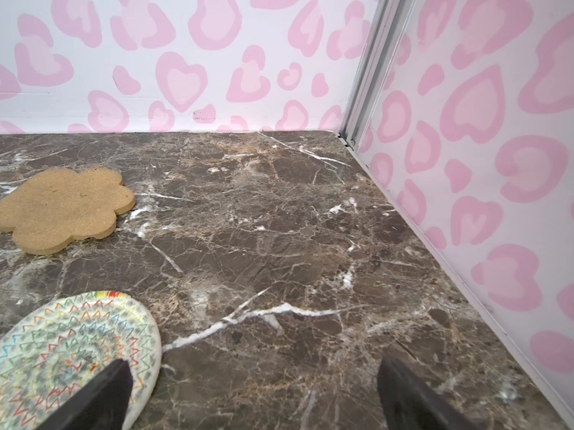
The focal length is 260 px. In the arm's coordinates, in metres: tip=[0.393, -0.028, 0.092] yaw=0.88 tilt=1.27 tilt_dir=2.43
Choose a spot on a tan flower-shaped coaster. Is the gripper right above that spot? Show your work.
Tan flower-shaped coaster: at (65, 206)
Going straight down, the gripper lands at: (242, 424)
Gap right in the image ≈ -0.180 m
Gap up in the image ≈ 0.165 m
Image right, in the arm's axes = (cos(yaw), sin(yaw)) = (cos(0.88), sin(0.88)) = (0.637, 0.771)
Image up, in the arm's axes = (-sin(yaw), cos(yaw)) = (-0.771, 0.637)
Move = gap right * image right + gap up * image up = -0.180 * (0.637, 0.771) + 0.165 * (-0.771, 0.637) = (-0.242, -0.034) m
Target = tip + move = (0.393, -0.028) + (-0.242, -0.034) = (0.151, -0.062) m
Length of the move = sqrt((-0.242)^2 + (-0.034)^2) = 0.244 m
Lined up (within 0.02 m)? 0.244 >= 0.02, so no
